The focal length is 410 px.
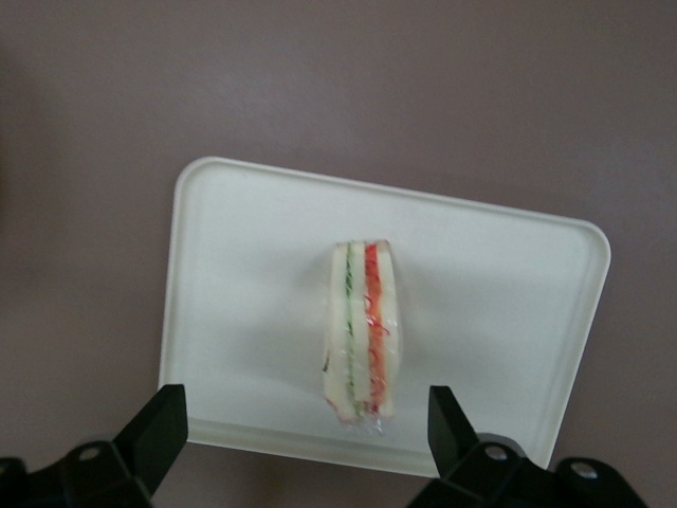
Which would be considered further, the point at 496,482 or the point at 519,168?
the point at 519,168

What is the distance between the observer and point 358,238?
1.187 feet

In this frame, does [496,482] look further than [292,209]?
No

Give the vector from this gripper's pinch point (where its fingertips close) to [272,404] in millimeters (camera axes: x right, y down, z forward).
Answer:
(-54, 87, 228)

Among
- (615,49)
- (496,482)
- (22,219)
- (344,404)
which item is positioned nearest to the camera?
(496,482)

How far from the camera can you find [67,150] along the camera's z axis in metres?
0.348

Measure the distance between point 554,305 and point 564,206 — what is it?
0.089 metres

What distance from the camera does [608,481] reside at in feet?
0.302

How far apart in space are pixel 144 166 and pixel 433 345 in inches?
11.88

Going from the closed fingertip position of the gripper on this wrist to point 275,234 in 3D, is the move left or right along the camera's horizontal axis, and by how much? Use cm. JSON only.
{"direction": "left", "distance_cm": 4.6}

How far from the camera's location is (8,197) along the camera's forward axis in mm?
355

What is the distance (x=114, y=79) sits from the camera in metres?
0.337

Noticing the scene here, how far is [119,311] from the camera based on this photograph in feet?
1.231

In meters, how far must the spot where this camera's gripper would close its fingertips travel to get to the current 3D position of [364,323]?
0.158

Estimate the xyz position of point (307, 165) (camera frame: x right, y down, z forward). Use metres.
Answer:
(-0.029, -0.080, 0.351)

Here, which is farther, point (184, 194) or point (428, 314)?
point (428, 314)

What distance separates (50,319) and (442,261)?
1.191 feet

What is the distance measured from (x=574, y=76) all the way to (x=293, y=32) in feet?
0.769

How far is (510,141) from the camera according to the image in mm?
347

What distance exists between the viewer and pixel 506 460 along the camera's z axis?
10.0 centimetres

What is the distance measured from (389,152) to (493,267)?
0.137m

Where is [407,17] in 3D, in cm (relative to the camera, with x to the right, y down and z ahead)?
(5.4, -19.5, 32.9)

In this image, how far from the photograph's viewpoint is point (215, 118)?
343 millimetres

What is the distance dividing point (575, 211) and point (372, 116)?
196mm

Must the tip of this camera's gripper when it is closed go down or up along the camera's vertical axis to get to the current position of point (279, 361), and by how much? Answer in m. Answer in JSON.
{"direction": "down", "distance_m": 0.043}

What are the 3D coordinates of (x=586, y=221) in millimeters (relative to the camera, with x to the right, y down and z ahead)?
(216, -33, 359)

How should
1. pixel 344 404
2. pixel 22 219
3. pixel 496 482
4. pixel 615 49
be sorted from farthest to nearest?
pixel 22 219 → pixel 615 49 → pixel 344 404 → pixel 496 482
